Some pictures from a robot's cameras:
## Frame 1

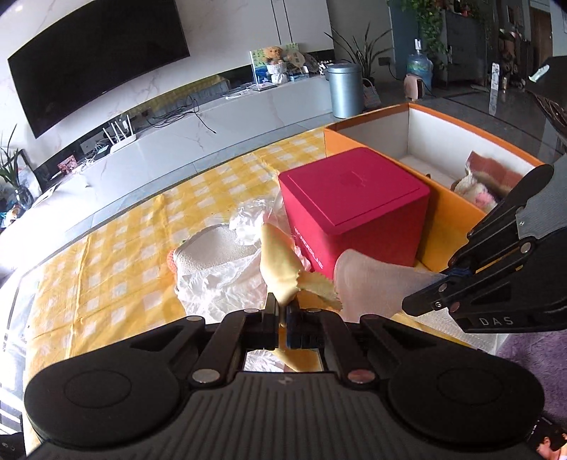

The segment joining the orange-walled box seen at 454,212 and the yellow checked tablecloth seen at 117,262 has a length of 19.6 in.
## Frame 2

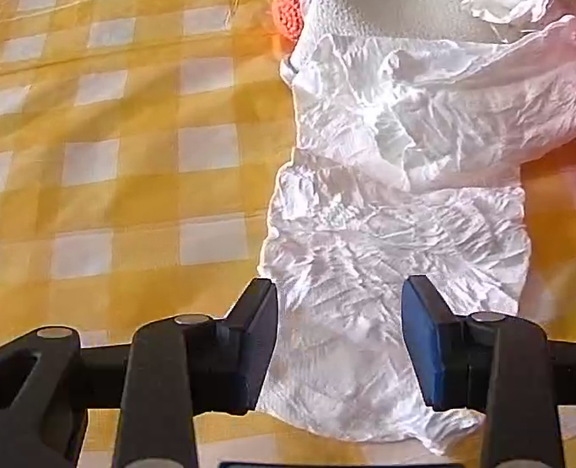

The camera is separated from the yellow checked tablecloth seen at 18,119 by 13.3 in.
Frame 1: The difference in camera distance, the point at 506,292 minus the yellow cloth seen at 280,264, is -2.5 in.
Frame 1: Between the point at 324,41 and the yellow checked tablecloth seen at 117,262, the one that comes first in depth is the yellow checked tablecloth seen at 117,262.
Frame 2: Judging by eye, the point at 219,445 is 9.2 in from the camera.
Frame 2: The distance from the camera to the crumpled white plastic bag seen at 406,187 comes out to 11.2 in.
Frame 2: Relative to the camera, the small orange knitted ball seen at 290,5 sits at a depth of 13.2 in.
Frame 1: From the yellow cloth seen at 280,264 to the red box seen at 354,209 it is 3.9 in.
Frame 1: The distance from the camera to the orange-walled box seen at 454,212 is 8.5 in.
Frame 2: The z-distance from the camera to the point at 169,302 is 10.7 in.
